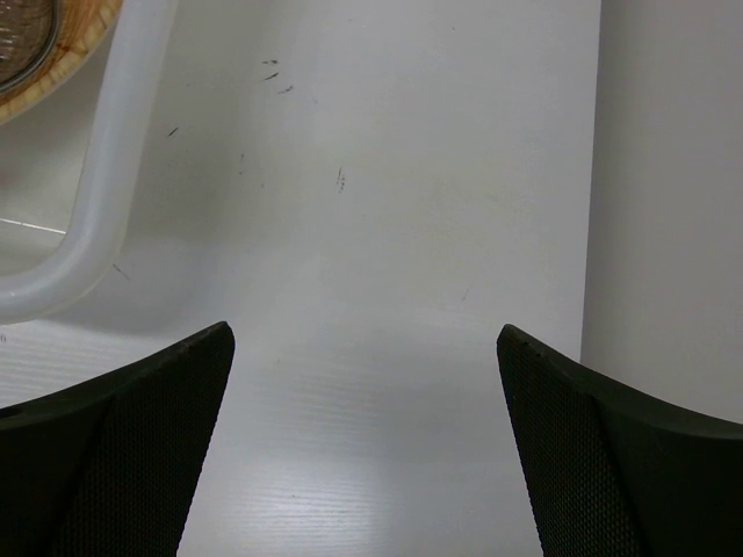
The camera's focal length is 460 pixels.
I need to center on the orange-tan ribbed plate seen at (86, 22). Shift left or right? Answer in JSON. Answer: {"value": "left"}
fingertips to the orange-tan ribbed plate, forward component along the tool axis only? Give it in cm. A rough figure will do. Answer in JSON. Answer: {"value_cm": 20}
